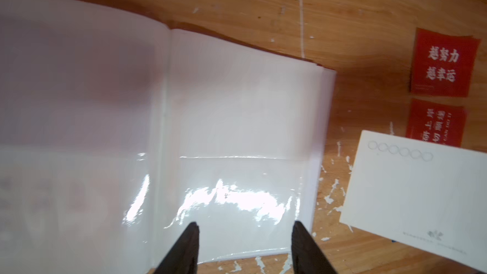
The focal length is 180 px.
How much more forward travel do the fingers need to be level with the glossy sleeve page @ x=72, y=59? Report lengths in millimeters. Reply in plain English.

Approximately 103 millimeters.

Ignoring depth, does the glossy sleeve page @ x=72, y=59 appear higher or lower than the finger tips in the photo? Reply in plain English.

The glossy sleeve page @ x=72, y=59 is higher in the photo.

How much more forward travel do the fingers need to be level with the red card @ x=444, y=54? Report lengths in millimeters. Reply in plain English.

Approximately 270 millimeters.

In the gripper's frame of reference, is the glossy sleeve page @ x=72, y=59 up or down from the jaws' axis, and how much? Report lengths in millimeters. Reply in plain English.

It's 66 millimeters up.

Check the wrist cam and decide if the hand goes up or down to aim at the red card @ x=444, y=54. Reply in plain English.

The answer is up.

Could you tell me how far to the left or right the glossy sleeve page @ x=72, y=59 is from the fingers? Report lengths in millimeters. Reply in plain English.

146 millimeters left to line up with the glossy sleeve page @ x=72, y=59.

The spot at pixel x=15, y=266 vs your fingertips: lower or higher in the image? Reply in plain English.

The spot at pixel x=15, y=266 is lower in the image.

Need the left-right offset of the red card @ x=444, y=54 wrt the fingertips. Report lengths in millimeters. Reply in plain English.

Roughly 343 millimeters right.

